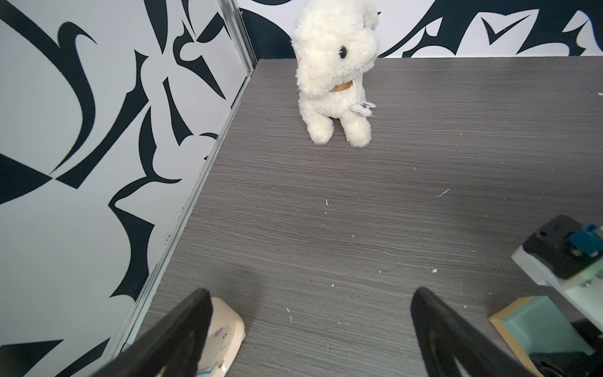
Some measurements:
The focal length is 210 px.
- the plush dog located at [333, 65] along-axis offset from fingertips: 0.237 m
- the plush dog located at [333, 65] lateral offset from jaws: right by 0.033 m
- the plush dog located at [333, 65] up/down from approach axis (gripper frame): up by 0.090 m
